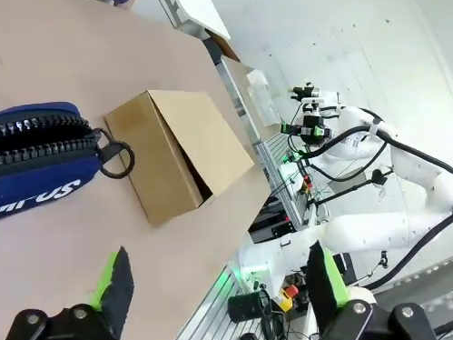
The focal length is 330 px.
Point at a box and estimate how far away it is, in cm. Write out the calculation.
Location: (190, 154)
Endpoints: (156, 91), (206, 203)
Apparent size = √((206 - 156)² + (203 - 91)²) = 123 px
Real size ≈ 18.0 cm
Distance = focal length × real size / apparent size = 330 × 18.0 / 123 = 48.3 cm
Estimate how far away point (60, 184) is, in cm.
27.5
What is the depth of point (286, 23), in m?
3.18
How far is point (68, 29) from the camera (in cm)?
48.9
